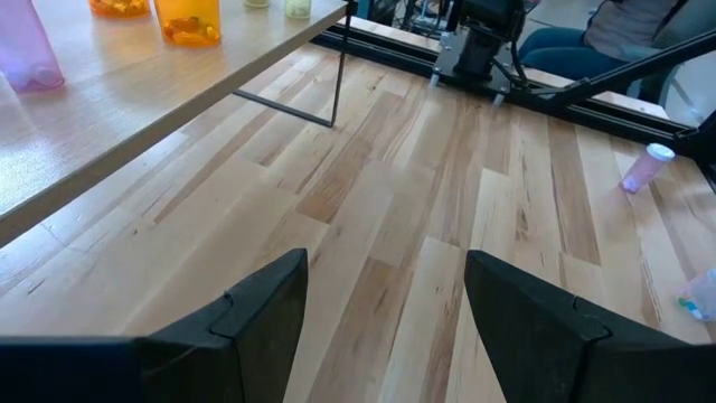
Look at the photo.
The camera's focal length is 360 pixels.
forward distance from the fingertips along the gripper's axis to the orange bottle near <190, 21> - 17 centimeters.
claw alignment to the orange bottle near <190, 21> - 12 centimeters left, then 9 centimeters up.
